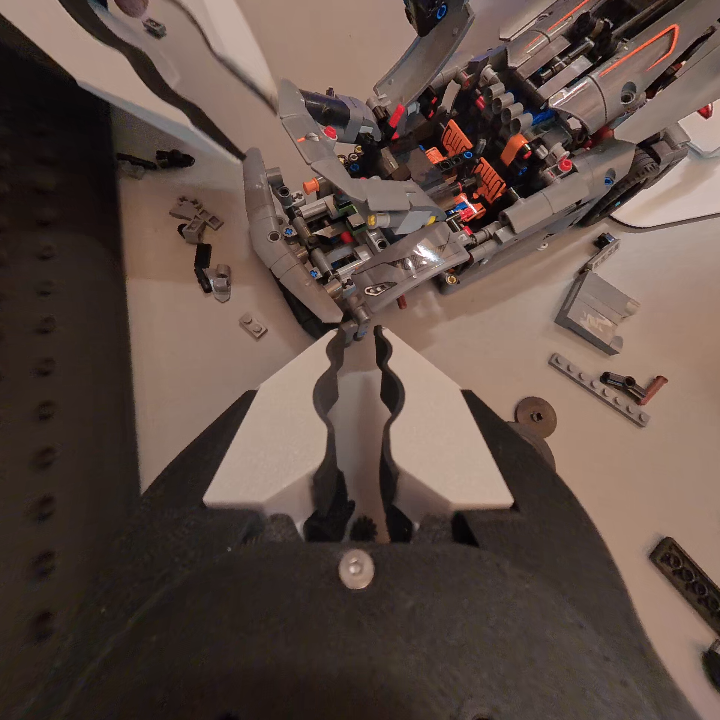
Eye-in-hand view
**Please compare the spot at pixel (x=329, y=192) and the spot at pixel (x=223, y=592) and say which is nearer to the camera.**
It looks like the spot at pixel (x=223, y=592) is nearer.

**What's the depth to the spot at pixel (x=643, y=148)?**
It's 19.1 cm away.

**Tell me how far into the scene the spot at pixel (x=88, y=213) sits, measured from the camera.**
Somewhere near 17.5 cm.

